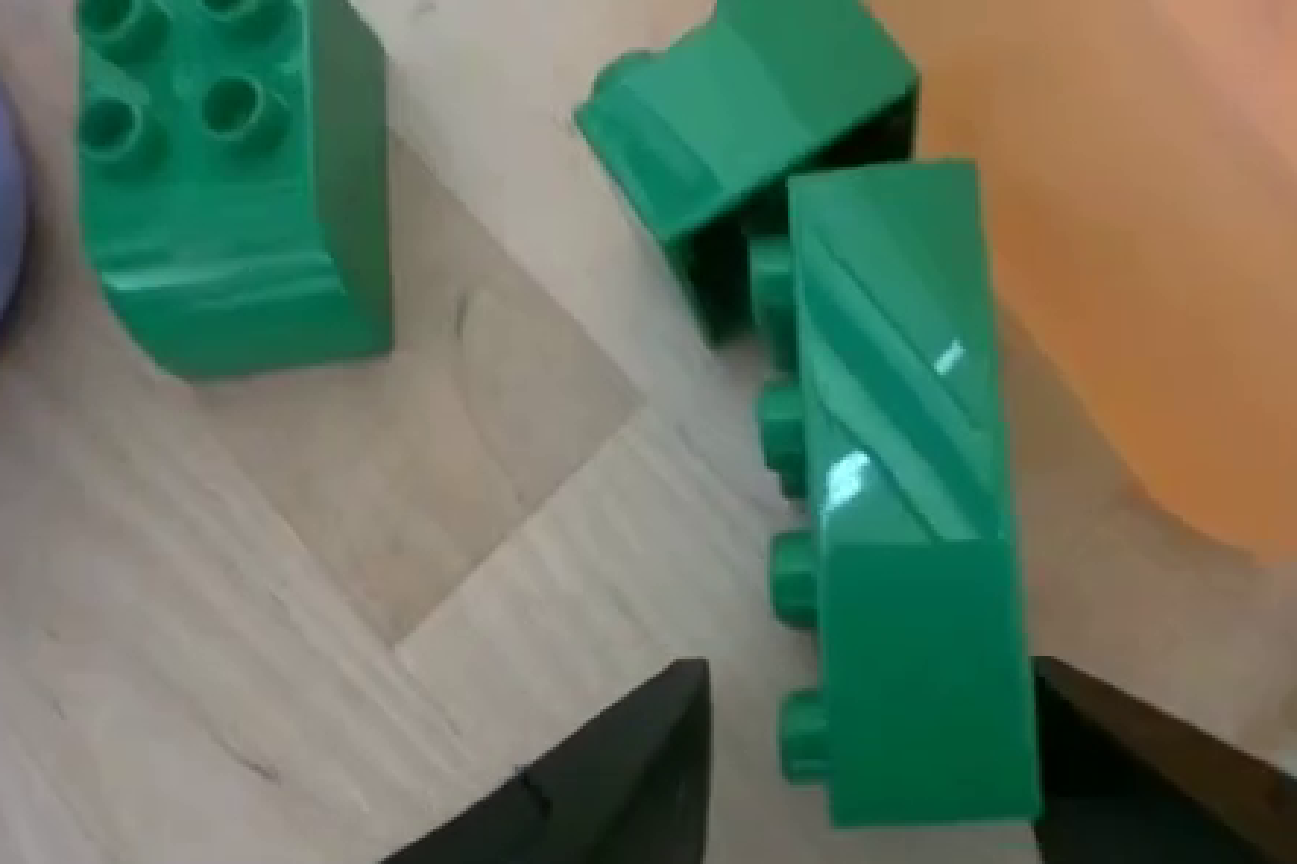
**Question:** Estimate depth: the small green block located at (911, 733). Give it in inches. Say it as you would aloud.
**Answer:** three inches

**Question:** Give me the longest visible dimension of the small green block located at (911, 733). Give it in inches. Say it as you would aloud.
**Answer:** two inches

